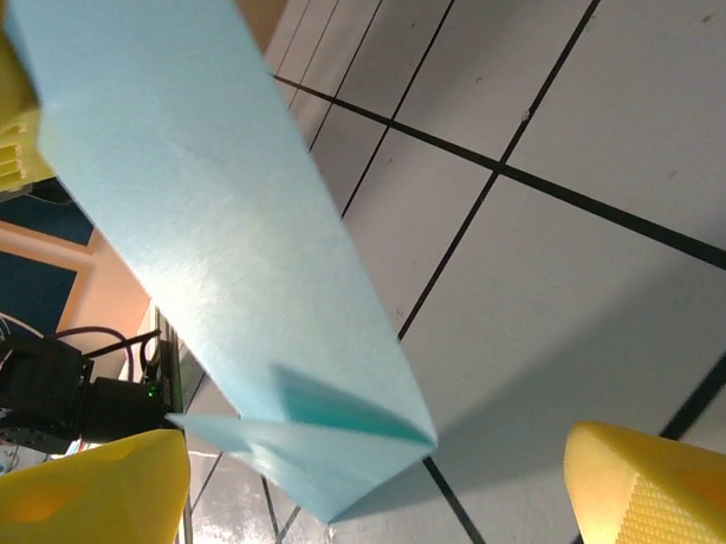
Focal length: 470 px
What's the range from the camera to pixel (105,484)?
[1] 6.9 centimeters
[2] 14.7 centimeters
1
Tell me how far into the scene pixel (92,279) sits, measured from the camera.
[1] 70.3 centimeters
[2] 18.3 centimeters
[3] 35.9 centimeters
1
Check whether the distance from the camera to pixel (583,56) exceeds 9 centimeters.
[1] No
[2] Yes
2
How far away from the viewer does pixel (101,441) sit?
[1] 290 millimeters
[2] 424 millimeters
2
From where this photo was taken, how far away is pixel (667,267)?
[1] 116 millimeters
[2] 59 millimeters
1
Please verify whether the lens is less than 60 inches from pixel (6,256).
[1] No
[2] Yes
2
